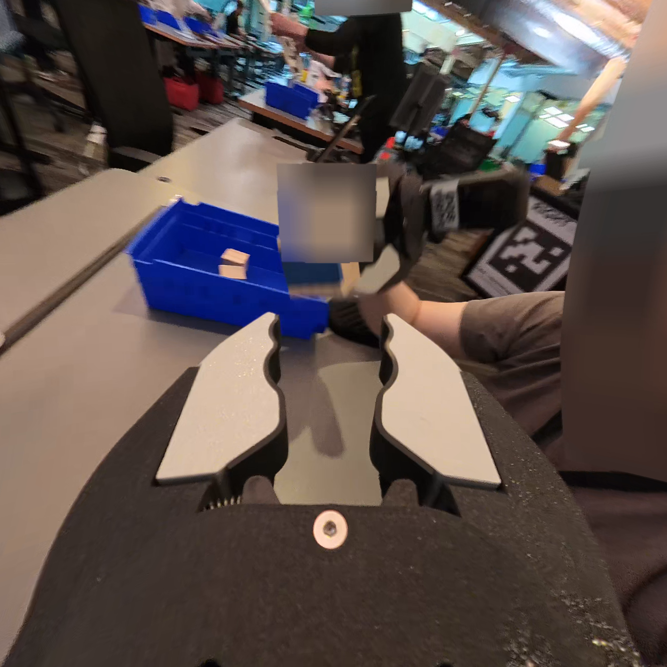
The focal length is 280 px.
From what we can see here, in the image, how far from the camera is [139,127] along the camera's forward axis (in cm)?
114.4

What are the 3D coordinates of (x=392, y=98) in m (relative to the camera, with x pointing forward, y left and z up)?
(1.760, -0.370, 1.480)

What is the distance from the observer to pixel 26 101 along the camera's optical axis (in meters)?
2.295

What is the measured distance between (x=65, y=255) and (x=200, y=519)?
600mm

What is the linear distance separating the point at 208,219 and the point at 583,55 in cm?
749.7

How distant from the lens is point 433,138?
15.804 feet

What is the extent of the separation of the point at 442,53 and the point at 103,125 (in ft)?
20.433

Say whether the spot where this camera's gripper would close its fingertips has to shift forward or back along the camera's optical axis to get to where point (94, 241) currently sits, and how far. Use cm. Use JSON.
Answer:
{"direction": "forward", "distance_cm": 35.6}

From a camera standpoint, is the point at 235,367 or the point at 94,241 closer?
the point at 235,367

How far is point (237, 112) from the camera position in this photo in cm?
441.1

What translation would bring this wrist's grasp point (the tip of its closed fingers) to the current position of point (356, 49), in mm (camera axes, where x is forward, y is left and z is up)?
(1504, -139, 1665)

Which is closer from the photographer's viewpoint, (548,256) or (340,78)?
(548,256)

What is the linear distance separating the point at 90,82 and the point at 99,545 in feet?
4.807

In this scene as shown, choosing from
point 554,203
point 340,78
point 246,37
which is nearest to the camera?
point 554,203

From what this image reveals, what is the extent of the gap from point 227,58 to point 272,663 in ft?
22.481

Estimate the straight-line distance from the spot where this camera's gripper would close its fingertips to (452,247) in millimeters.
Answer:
3700

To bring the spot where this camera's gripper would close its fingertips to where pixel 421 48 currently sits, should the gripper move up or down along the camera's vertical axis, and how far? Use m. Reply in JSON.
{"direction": "up", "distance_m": 4.916}

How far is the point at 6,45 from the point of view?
23.18 inches

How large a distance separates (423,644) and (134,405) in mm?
389

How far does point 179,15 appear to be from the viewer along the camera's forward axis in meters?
3.234

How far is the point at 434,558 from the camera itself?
0.151ft

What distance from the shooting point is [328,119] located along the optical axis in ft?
6.709

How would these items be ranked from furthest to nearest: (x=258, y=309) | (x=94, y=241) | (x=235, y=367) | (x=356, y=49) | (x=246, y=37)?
(x=246, y=37)
(x=356, y=49)
(x=94, y=241)
(x=258, y=309)
(x=235, y=367)

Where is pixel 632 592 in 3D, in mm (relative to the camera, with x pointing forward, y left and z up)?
(245, -262, -227)

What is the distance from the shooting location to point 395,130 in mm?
1893

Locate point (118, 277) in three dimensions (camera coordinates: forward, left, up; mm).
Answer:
(460, 353, 92)

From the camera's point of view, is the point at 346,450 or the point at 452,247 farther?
the point at 452,247
